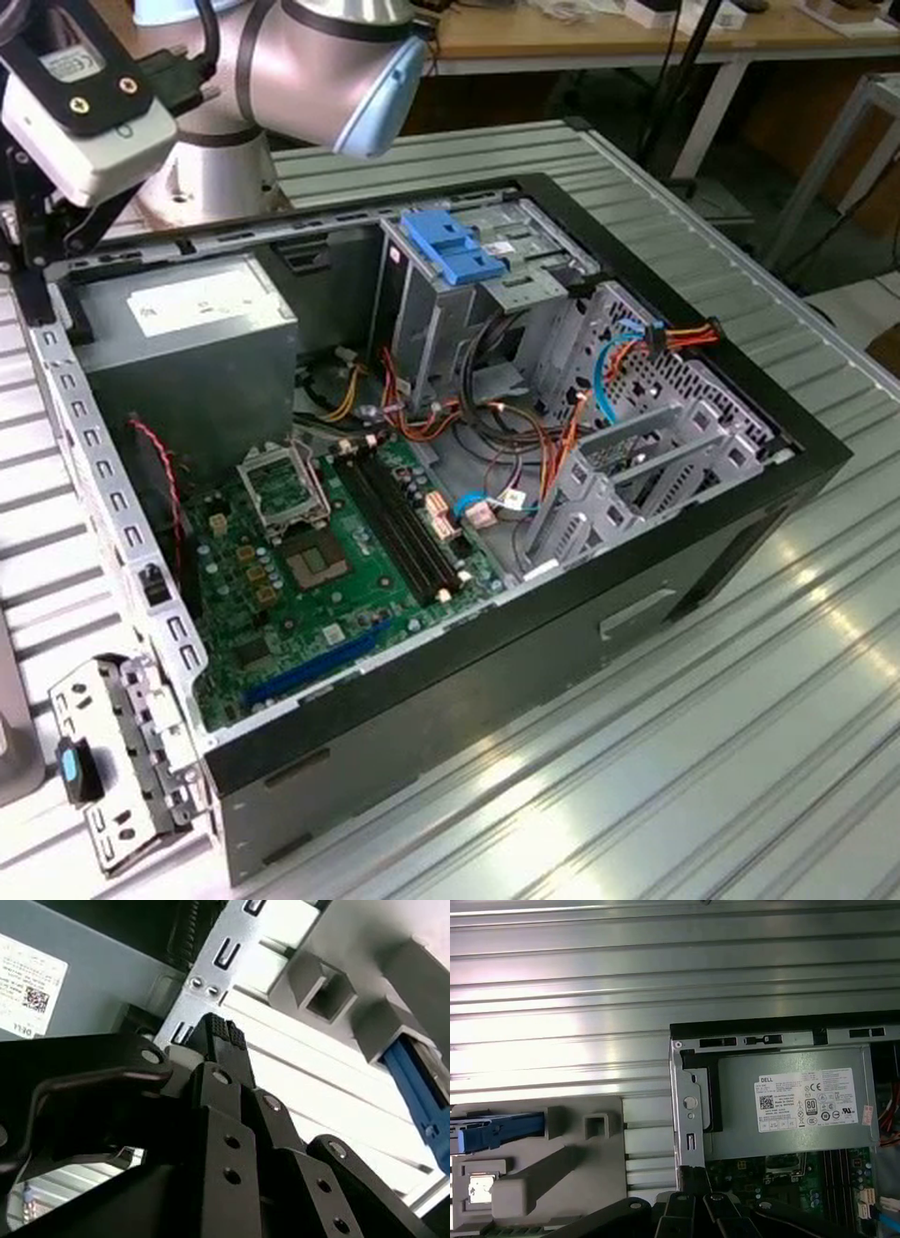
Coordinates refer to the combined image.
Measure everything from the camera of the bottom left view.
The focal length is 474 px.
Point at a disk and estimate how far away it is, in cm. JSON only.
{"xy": [433, 1119], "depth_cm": 26.9}
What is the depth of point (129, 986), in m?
0.196
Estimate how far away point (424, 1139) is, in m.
0.272
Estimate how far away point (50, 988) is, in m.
0.199
